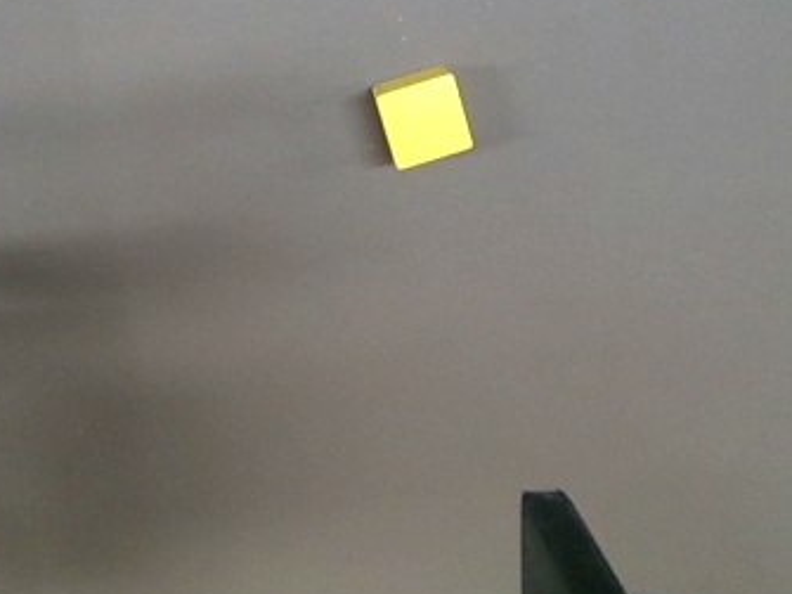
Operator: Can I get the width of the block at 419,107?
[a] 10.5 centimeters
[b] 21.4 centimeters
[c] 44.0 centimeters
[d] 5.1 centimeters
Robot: [d] 5.1 centimeters
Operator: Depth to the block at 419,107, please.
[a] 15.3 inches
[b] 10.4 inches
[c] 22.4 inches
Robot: [c] 22.4 inches
